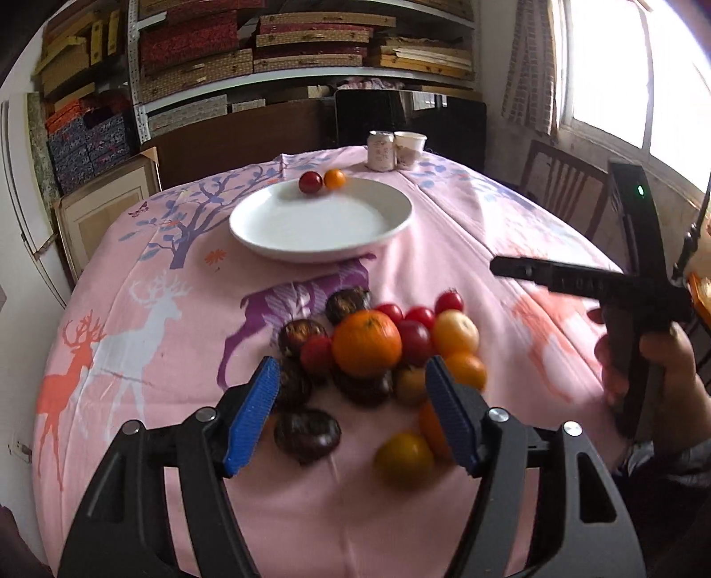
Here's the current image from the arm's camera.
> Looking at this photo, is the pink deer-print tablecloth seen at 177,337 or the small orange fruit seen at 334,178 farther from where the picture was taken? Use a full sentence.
Between the small orange fruit seen at 334,178 and the pink deer-print tablecloth, the one that lies farther from the camera is the small orange fruit.
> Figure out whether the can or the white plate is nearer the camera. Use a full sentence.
Comparing the white plate with the can, the nearer to the camera is the white plate.
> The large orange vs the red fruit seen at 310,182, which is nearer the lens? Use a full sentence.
Of the large orange and the red fruit seen at 310,182, nearest the camera position is the large orange.
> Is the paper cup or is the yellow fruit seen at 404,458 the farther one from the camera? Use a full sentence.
Looking at the paper cup and the yellow fruit seen at 404,458, the one further back is the paper cup.
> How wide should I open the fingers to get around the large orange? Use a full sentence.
The breadth of the large orange is about 4.6 cm.
